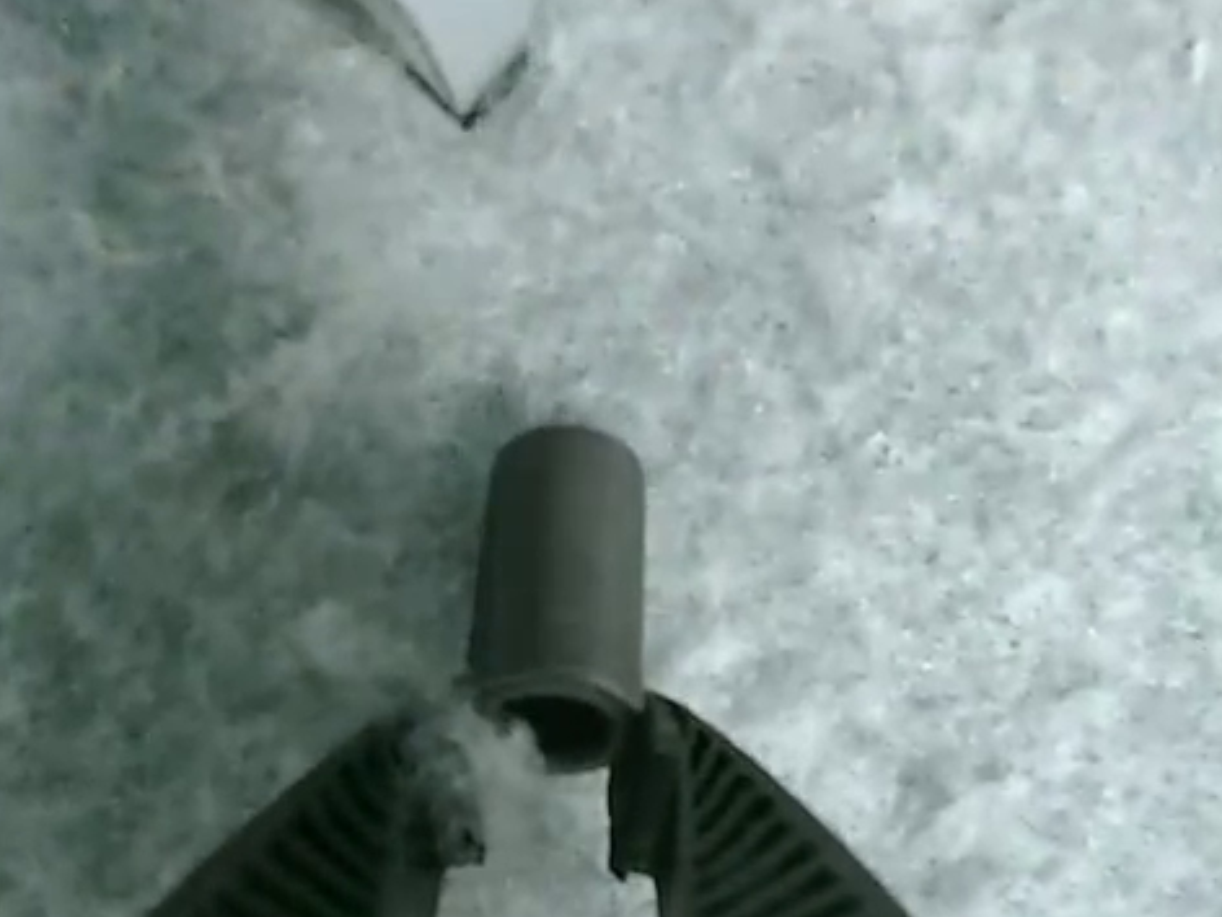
- Ignore everything else; how wide is the dark sleeve?
- 1.7 cm
- How long is the dark sleeve in reality?
(A) 8.9 cm
(B) 2.3 cm
(C) 3.6 cm
(D) 5.6 cm
- (C)
- What is the distance between the camera and the dark sleeve?
(A) 6.1 cm
(B) 11.2 cm
- (B)
